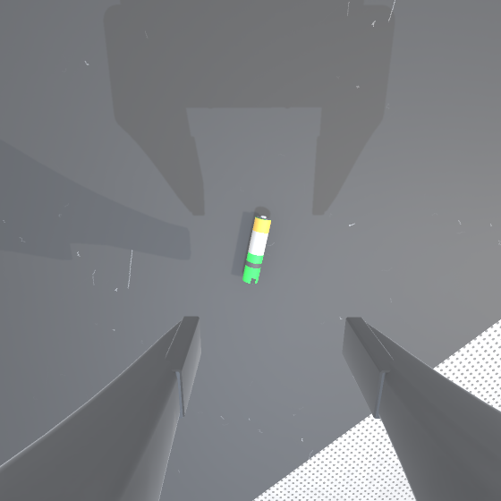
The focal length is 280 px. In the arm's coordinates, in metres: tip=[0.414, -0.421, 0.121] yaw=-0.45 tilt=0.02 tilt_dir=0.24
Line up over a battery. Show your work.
Battery: pixel (256, 249)
Spot straight below the gripper: (262, 274)
Gap right in the picture ≈ -0.005 m
Gap up in the picture ≈ 0.021 m
Picture right, in the arm's axes = (cos(yaw), sin(yaw)) = (cos(-0.45), sin(-0.45)) = (0.900, -0.435)
Picture up, in the arm's axes = (-sin(yaw), cos(yaw)) = (0.435, 0.900)
Move = gap right × picture right + gap up × picture up = -0.005 × (0.900, -0.435) + 0.021 × (0.435, 0.900) = (0.005, 0.021) m
New position = tip + move = (0.414, -0.421) + (0.005, 0.021) = (0.419, -0.400) m
Length of the move = √(0.005² + 0.021²) = 0.022 m
Already lined up (within 0.02 m)? 0.022 ≥ 0.02, so no
